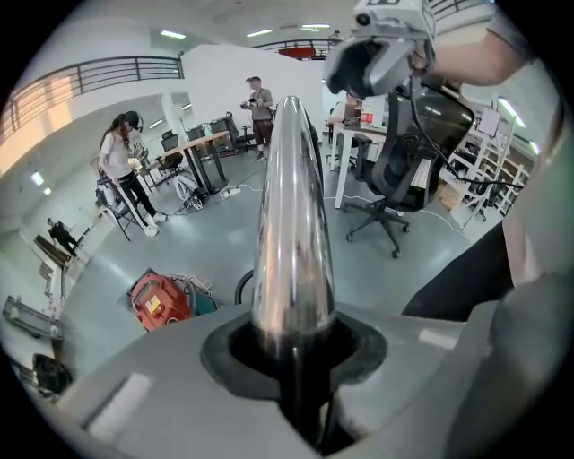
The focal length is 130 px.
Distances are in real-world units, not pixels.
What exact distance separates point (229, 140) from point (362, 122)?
11.149 feet

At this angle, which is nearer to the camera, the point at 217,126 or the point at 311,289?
the point at 311,289

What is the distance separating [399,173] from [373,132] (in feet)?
1.43

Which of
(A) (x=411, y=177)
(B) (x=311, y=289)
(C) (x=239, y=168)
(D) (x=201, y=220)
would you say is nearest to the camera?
(B) (x=311, y=289)

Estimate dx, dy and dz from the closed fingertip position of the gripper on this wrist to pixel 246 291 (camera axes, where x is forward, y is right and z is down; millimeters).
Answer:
(682, -280, 329)

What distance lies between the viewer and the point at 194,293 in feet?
1.57

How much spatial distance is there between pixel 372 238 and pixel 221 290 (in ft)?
3.94

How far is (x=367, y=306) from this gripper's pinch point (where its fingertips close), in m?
0.82

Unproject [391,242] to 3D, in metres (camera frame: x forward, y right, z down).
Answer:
(0.972, 0.849, 0.093)

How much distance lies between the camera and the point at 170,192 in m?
2.09

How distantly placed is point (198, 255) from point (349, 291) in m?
1.17

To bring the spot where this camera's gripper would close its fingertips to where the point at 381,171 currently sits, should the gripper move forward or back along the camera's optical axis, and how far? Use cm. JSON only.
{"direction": "forward", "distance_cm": 49.7}

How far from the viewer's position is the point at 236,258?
0.98 m

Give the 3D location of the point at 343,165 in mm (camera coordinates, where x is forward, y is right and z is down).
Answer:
(1000, 437, -539)

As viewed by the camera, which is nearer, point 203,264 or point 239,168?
point 203,264

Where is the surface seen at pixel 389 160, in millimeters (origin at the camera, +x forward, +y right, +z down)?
(565, 523, -373)

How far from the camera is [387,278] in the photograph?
778 millimetres

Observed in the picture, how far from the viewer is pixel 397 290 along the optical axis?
0.71 m

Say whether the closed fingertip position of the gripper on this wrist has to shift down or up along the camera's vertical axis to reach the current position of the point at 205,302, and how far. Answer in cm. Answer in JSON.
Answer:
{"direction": "down", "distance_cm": 28.7}

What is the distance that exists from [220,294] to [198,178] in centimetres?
192.3

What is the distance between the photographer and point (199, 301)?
49.4 centimetres

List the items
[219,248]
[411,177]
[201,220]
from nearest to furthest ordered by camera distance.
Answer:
[411,177], [219,248], [201,220]

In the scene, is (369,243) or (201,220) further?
(201,220)

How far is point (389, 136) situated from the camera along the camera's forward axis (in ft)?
1.61

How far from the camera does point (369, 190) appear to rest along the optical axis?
5.109 ft

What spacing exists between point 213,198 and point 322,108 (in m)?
3.60

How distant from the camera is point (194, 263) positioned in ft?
3.16
